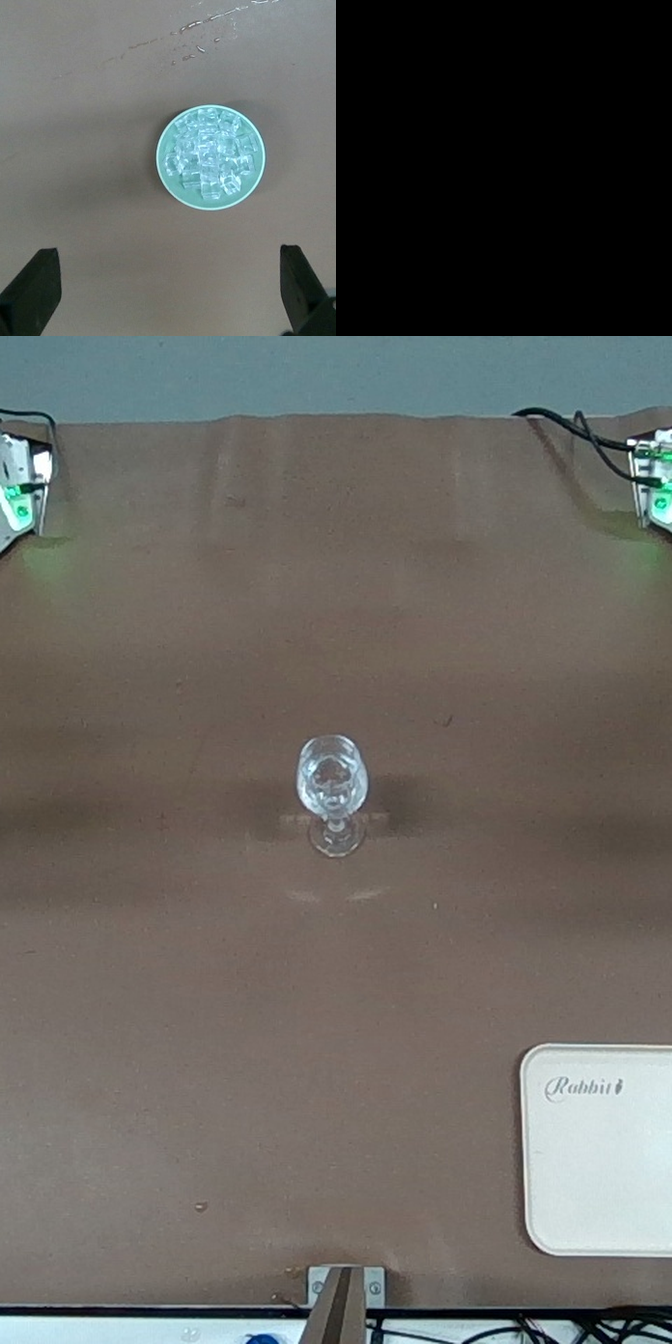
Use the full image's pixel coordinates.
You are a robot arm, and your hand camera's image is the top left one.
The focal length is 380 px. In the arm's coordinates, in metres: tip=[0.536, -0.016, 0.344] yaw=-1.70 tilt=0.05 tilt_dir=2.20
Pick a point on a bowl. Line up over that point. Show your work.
Bowl: pixel (161, 158)
Going straight down, the gripper lands at: (193, 127)
Offset right in the picture ≈ -0.040 m
Offset up in the picture ≈ -0.037 m
Picture right, in the arm's axes = (cos(yaw), sin(yaw)) = (cos(-1.70), sin(-1.70)) = (-0.129, -0.992)
Picture up, in the arm's axes = (-sin(yaw), cos(yaw)) = (0.992, -0.129)
Move = offset right × picture right + offset up × picture up = -0.040 × (-0.129, -0.992) + (-0.037) × (0.992, -0.129) = (-0.032, 0.044) m
Target = tip + move = (0.536, -0.016) + (-0.032, 0.044) = (0.504, 0.028) m
Length of the move = √((-0.032)² + 0.044²) = 0.054 m
Already lined up (within 0.02 m)? 0.054 ≥ 0.02, so no
